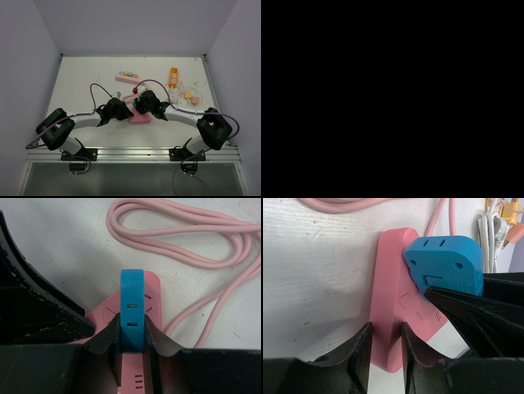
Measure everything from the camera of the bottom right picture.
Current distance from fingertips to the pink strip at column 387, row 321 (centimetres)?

0.8 centimetres

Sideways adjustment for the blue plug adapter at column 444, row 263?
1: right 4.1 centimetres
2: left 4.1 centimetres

1

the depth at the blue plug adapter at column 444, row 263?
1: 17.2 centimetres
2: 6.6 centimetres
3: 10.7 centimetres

3

